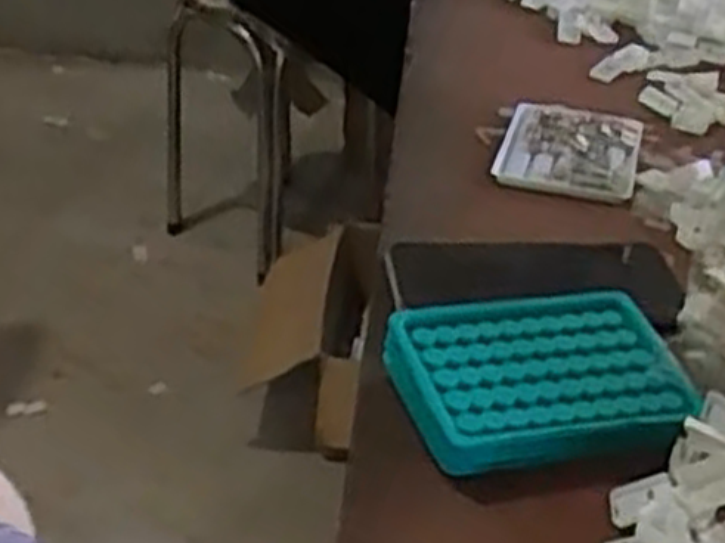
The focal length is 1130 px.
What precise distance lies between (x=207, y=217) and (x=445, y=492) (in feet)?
6.015

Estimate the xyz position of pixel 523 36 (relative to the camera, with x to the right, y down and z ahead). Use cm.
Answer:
(15.4, -22.6, 108.9)

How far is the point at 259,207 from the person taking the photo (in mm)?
2265

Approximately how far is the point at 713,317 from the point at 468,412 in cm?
12.7

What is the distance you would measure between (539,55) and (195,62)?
1.686 metres

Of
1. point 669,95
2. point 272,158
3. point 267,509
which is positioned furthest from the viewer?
point 272,158

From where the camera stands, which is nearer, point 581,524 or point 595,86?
point 581,524

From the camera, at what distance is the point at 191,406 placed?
1822mm

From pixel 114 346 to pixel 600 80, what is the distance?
129.9 centimetres

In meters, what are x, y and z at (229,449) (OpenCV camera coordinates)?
(-0.204, 0.274, 1.740)

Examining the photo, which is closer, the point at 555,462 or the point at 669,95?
the point at 555,462

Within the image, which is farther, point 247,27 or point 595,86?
point 247,27

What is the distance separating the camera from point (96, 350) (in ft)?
6.792

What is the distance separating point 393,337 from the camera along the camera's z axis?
56.3cm

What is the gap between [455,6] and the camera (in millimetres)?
1142

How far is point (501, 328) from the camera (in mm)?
577

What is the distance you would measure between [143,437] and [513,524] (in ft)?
4.701

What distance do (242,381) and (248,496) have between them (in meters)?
0.184

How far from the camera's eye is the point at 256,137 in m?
2.230

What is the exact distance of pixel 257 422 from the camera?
1.719 metres

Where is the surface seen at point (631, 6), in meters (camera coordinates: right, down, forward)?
(0.264, -0.261, 1.121)

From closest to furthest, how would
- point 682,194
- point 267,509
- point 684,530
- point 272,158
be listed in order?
point 684,530, point 682,194, point 267,509, point 272,158

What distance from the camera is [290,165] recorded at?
245.0 centimetres
